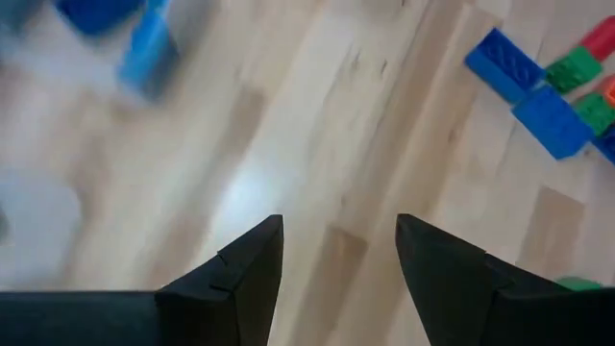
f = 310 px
Along the camera's viewing axis, the small green block at pixel (578, 67) is twenty-eight centimetres out.
For alignment with the small green block at pixel (578, 67), the direction of travel is right.
